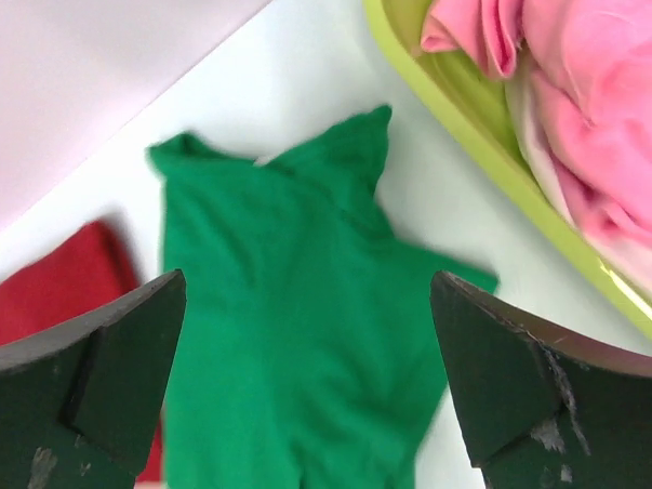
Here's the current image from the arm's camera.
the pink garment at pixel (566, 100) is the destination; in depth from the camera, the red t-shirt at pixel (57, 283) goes closer
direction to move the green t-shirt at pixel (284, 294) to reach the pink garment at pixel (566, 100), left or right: right
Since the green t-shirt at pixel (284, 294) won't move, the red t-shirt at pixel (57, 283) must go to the right in the image to meet it.
